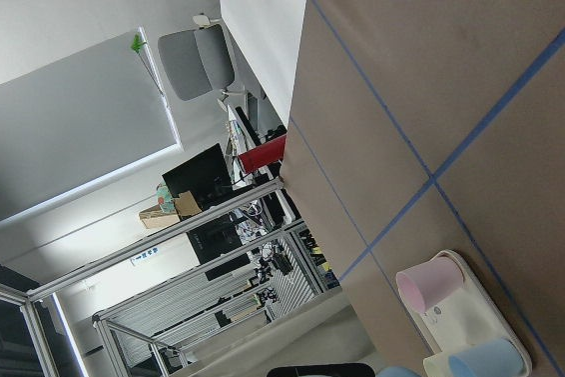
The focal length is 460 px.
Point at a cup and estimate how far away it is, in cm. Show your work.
Location: (428, 282)
Edges: (402, 298), (455, 262)
Size in the image = √((455 - 402)² + (298 - 262)²) = 64 px
Actual size ≈ 10.4 cm
Depth = focal length × actual size / size in the image = 460 × 10.4 / 64 = 74.8 cm
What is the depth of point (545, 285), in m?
0.572
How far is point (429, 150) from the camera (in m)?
0.677
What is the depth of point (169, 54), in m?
2.936
